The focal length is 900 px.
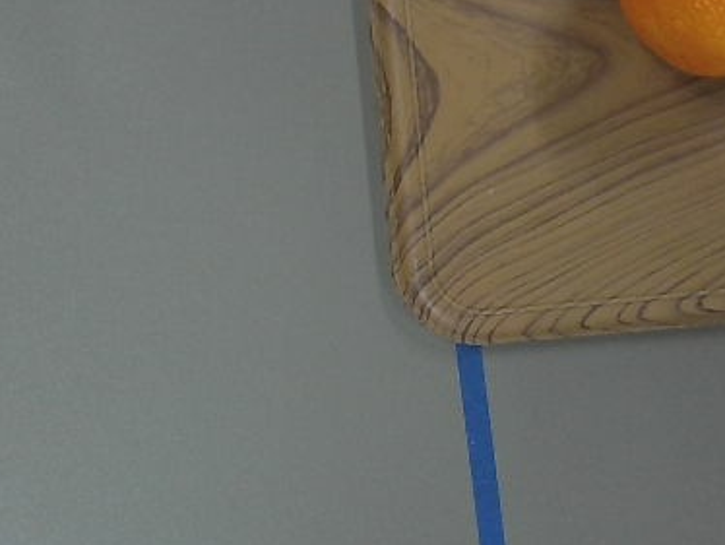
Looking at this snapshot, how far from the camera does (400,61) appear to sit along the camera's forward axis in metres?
0.341

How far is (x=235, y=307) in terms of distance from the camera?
0.355m

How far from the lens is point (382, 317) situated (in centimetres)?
35.6

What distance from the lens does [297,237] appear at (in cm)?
35.4

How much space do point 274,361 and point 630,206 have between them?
14.9 cm

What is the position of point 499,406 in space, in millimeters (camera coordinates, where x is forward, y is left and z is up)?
(360, -53, -52)

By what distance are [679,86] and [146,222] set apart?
212 millimetres

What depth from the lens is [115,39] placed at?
13.68 inches

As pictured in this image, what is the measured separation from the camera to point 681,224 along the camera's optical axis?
0.348 meters

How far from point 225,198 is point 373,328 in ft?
0.253

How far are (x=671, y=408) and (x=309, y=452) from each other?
0.466ft

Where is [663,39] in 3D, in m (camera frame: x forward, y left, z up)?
(0.311, -0.103, 0.080)

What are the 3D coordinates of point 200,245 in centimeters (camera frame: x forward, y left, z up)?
(35.4, 6.4, 1.1)

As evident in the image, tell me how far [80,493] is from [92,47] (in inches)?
6.99

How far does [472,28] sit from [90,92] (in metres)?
0.151

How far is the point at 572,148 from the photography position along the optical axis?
1.130ft

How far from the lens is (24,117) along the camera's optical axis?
13.74 inches

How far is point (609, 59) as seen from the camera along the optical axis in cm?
34.3
